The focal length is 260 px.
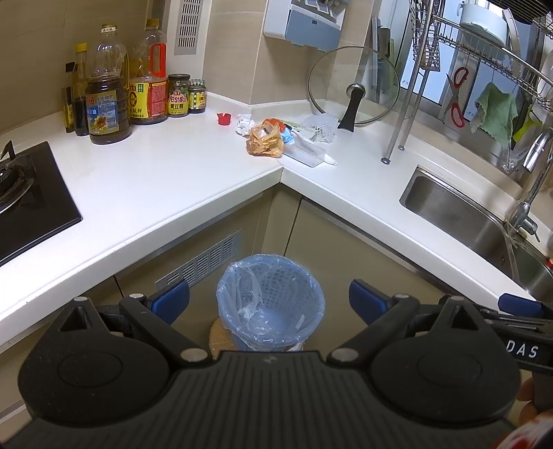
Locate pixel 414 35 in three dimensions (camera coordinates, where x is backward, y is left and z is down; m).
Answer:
(-0.472, -0.389, -0.493)

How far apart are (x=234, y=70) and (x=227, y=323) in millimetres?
652

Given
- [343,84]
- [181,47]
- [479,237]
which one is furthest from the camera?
[343,84]

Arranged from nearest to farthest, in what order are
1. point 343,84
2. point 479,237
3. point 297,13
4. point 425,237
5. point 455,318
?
point 455,318, point 425,237, point 297,13, point 479,237, point 343,84

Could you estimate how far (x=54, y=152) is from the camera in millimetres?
437

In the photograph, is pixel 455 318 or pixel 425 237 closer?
pixel 455 318

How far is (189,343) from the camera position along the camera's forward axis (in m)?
0.07

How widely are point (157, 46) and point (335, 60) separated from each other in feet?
2.28

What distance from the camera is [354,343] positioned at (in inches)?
2.55

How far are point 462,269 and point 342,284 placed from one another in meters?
0.28

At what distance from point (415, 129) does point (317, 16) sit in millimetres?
535

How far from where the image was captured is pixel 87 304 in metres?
0.08

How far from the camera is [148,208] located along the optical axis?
35.3 centimetres

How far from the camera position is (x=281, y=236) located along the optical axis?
25.45 inches

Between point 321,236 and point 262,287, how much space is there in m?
0.23

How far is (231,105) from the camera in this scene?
0.69m

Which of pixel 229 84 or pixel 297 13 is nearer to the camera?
pixel 297 13

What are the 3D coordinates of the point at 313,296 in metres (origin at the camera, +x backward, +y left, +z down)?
(-0.589, -0.104, 0.185)

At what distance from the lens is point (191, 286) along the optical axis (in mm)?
515

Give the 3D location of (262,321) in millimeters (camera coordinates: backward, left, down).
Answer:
(-688, 21, 288)

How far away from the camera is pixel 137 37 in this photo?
47.0 centimetres

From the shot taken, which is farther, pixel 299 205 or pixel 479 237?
pixel 479 237

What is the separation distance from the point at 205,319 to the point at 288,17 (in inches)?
31.38
